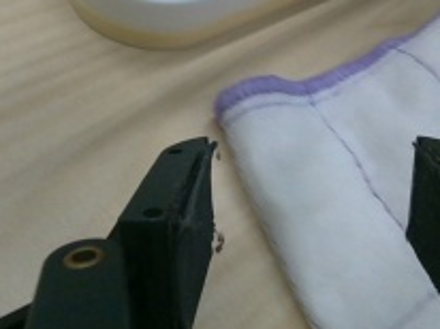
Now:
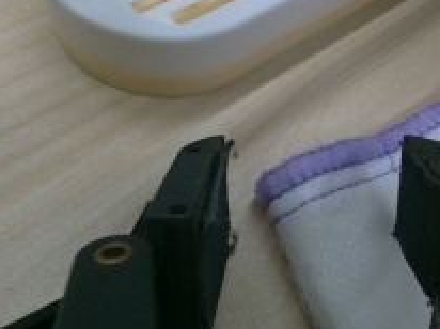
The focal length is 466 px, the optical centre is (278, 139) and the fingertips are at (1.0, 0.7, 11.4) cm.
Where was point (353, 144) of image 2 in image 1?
[282, 81]
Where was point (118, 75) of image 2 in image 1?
[116, 30]
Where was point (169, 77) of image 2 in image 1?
[154, 33]
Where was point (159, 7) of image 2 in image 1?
out of view
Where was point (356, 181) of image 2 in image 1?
[283, 102]
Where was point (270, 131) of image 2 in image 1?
[224, 77]
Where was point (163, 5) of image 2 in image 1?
out of view
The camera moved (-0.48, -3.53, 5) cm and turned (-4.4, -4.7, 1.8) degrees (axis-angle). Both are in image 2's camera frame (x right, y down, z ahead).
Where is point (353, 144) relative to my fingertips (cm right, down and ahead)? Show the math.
Same point in image 1: (282, 81)
Lens distortion: small
Corrected for the turn = (282, 81) rotated by (4.4, 4.7, -1.8) degrees = (318, 43)
Parallax in y = 43 - 144 = -101 px
Pixels from centre = 43 - 139 = -96 px
Depth = (focal length * move down - pixels from centre * move ahead) / parallax = (466 * (-3.53) - (-96) * 5) / (-101) = (-1644.98 - (-480)) / (-101) = -1164.98 / (-101) = 11.5 cm
Right of the camera = (x - centre x) * depth / focal length = (353 - 278) * 11.5 / 466 = 1.9 cm
Down from the camera = (y - centre y) * depth / focal length = (144 - 139) * 11.5 / 466 = 0.1 cm
Offset = (right, down, depth) - fingertips = (1.9, 0.1, 11.5) - (1.0, 0.7, 11.4) = (0.9, -0.6, 0.1) cm
If I closed now, would that point be between the fingertips? yes
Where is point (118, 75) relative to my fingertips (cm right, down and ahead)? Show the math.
Same point in image 1: (116, 30)
Lens distortion: small
Corrected for the turn = (116, 30) rotated by (4.4, 4.7, -1.8) degrees = (151, -1)
Parallax in y = -1 - 75 = -76 px
Pixels from centre = -1 - 139 = -140 px
Depth = (focal length * move down - pixels from centre * move ahead) / parallax = (466 * (-3.53) - (-140) * 5) / (-76) = (-1644.98 - (-700)) / (-76) = -944.98 / (-76) = 12.4 cm
Right of the camera = (x - centre x) * depth / focal length = (118 - 278) * 12.4 / 466 = -4.3 cm
Down from the camera = (y - centre y) * depth / focal length = (75 - 139) * 12.4 / 466 = -1.7 cm
Offset = (right, down, depth) - fingertips = (-4.3, -1.7, 12.4) - (1.0, 0.7, 11.4) = (-5.3, -2.4, 1.0) cm
If I closed now, would that point be between the fingertips? no
